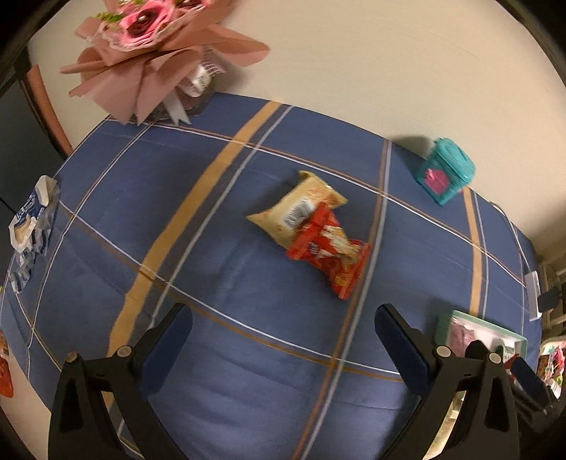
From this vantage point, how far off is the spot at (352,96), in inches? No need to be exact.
12
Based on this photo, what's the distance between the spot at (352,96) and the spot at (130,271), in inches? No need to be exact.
17
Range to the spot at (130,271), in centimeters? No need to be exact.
21
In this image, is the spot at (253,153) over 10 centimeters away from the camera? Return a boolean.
True
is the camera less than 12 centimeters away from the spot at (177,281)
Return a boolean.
False
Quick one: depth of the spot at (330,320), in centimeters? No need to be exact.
21
